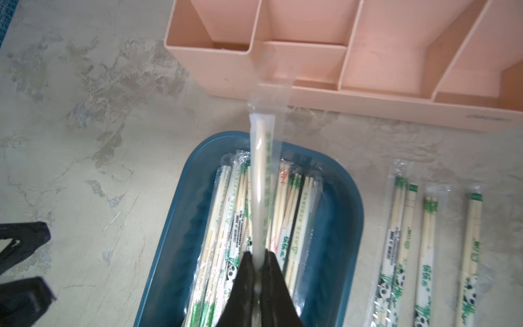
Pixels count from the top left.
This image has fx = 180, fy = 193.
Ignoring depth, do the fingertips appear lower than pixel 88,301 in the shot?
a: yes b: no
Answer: b
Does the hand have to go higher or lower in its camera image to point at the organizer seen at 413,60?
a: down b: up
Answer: b
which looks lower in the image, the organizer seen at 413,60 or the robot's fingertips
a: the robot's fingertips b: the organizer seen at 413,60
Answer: a
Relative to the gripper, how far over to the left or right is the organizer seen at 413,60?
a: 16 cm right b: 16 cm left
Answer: a
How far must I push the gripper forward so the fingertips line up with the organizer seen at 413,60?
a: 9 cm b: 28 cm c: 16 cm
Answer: c
